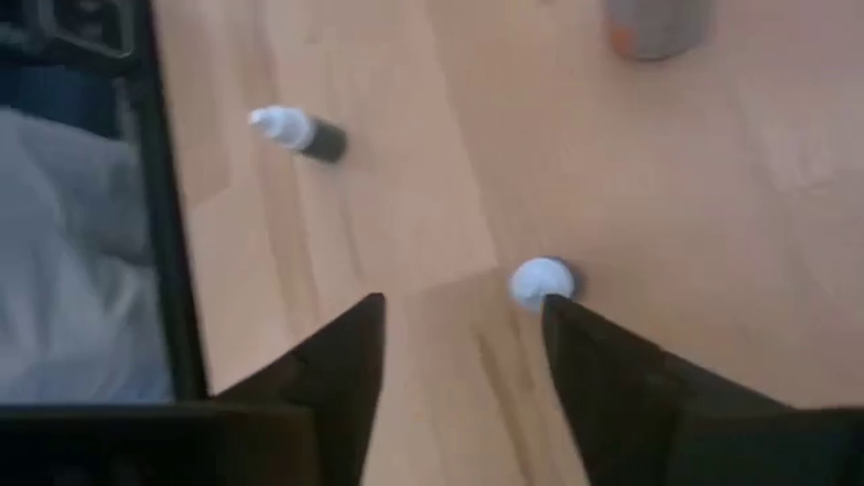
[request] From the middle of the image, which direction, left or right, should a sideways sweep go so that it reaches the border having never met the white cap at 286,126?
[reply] right
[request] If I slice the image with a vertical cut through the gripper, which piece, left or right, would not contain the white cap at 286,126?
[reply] right
